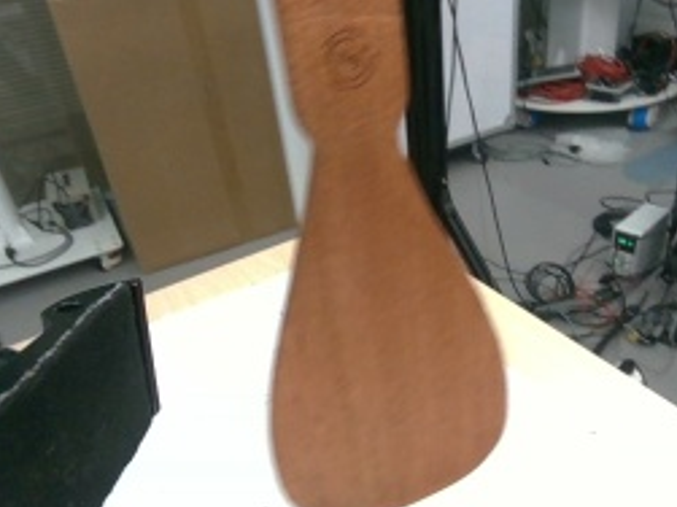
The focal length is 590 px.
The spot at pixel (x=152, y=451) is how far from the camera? 49.5 centimeters
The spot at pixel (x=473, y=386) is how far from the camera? 16.9 centimeters
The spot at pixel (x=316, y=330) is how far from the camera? 14.5 centimeters
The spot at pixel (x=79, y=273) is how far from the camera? 215.2 centimeters
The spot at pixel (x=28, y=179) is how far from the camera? 246.4 centimeters
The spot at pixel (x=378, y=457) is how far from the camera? 17.3 centimeters
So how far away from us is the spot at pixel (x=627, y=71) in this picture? 272.5 centimeters
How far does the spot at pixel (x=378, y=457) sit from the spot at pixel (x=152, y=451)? 37.8 centimeters
